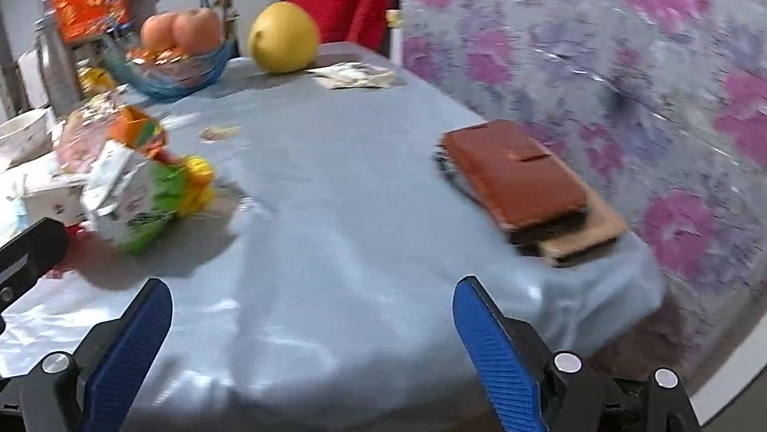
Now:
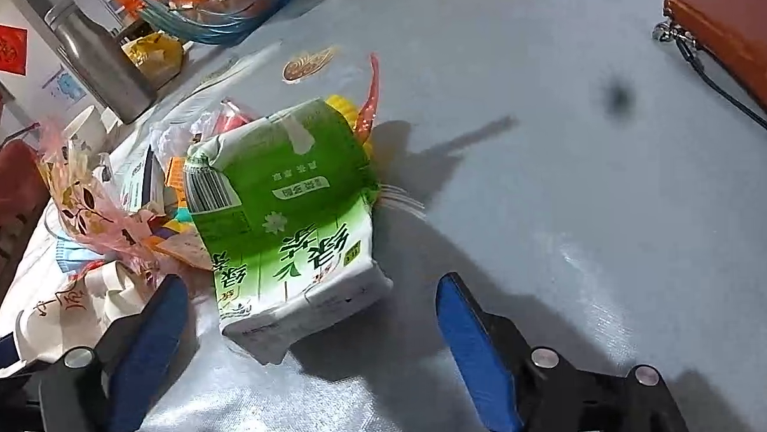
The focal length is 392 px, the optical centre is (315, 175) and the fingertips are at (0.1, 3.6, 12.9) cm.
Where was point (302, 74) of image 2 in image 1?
[214, 138]
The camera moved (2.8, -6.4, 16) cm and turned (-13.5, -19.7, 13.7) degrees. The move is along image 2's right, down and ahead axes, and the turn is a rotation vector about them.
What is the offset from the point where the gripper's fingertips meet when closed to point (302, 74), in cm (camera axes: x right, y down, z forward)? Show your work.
Same point in image 1: (214, 138)
Lens distortion: too large to triangulate
Estimated depth: about 34.2 cm
Right of the camera: about -1.2 cm
Down from the camera: about -9.0 cm
From the fingertips = (right, down, depth) - fingertips = (-1.2, -9.0, 34.2) - (0.1, 3.6, 12.9) = (-1.3, -12.6, 21.3) cm
Between the fingers? no
